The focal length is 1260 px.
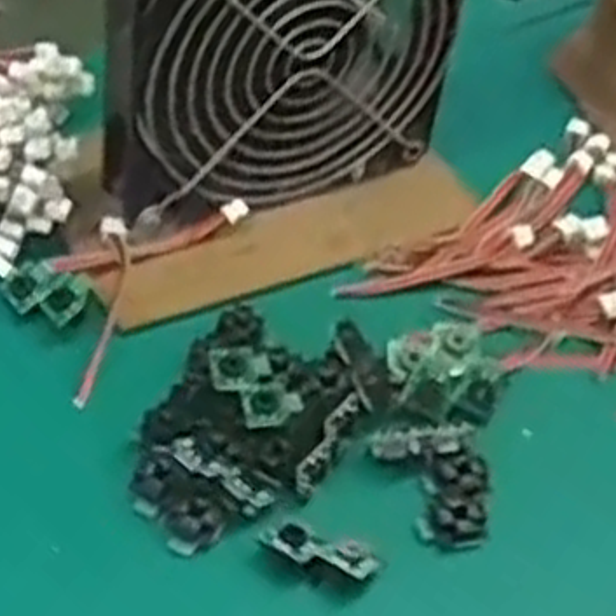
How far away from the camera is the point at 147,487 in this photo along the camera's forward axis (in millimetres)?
357

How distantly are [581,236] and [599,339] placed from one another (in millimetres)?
45

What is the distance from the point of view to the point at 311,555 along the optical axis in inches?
13.55

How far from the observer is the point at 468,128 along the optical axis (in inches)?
21.77

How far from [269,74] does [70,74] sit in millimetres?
92

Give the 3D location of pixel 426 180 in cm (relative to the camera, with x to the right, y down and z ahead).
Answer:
(4.3, -4.6, 46.2)

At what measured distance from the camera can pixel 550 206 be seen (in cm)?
46.1

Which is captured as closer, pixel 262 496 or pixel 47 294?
pixel 262 496

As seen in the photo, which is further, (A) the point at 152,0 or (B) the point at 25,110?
(B) the point at 25,110

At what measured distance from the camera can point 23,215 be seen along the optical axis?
1.326 ft

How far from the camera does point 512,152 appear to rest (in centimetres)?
54.7

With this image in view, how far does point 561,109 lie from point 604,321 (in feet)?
0.44

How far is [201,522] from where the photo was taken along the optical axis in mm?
349

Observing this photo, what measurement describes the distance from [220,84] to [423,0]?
0.245 feet

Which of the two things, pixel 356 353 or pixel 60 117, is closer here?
pixel 356 353

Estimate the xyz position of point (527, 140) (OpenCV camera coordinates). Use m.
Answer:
(0.092, -0.071, 0.539)

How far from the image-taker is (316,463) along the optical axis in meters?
0.36

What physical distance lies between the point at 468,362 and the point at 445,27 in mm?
116

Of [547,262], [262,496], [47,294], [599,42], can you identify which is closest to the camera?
[262,496]

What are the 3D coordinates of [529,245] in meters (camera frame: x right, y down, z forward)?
(0.076, -0.022, 0.441)

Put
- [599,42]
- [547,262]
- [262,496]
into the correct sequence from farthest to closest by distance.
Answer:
[599,42], [547,262], [262,496]

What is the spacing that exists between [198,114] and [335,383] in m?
0.10

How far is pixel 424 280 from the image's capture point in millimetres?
430
